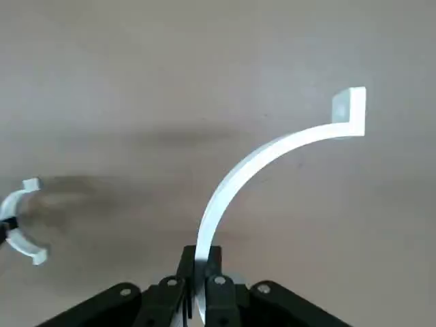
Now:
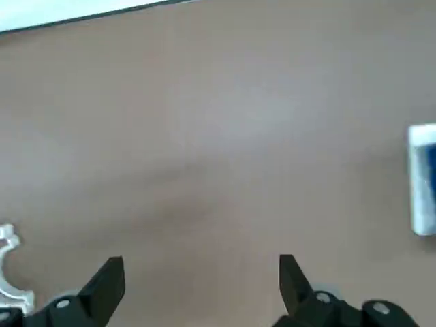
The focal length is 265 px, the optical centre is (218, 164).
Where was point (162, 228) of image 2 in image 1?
hidden
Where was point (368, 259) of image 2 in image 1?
out of view
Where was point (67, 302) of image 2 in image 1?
on the gripper
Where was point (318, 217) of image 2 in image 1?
[423, 237]
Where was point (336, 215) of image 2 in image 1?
out of view
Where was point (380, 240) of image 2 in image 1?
out of view
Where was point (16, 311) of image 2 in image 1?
on the gripper
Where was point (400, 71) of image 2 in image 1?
out of view
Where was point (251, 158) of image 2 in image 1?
[356, 146]
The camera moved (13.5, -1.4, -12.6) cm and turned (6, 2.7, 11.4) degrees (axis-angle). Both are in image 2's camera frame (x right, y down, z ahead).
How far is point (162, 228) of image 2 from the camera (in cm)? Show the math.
Same point in image 1: hidden, so can't triangulate
Estimated depth ≈ 59.9 cm
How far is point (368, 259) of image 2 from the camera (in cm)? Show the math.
Same point in image 1: out of view, so can't triangulate
Estimated depth ≈ 58.6 cm
